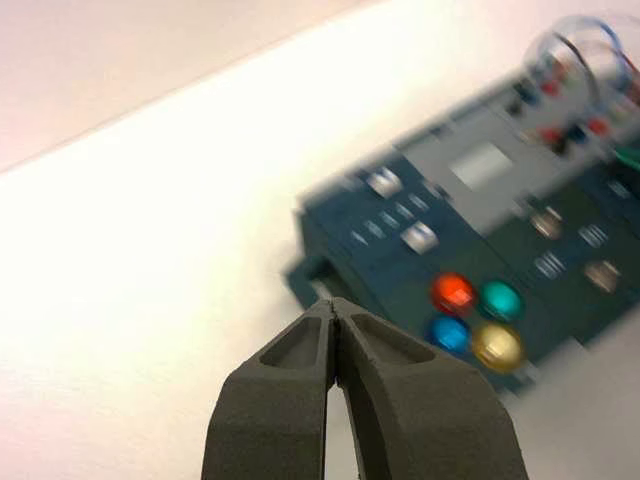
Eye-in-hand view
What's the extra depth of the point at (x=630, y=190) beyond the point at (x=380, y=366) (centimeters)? 27.3 cm
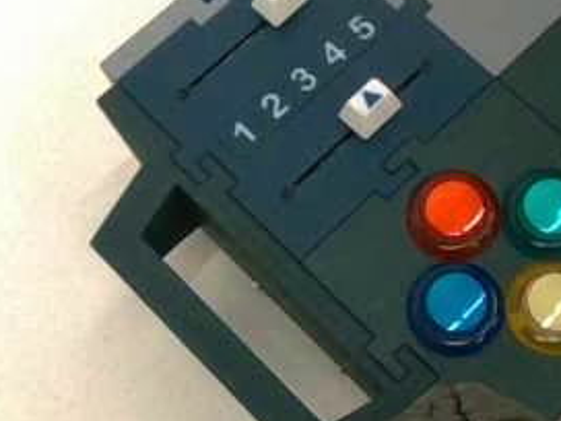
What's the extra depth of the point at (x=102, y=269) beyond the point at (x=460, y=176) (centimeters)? 10.3 cm
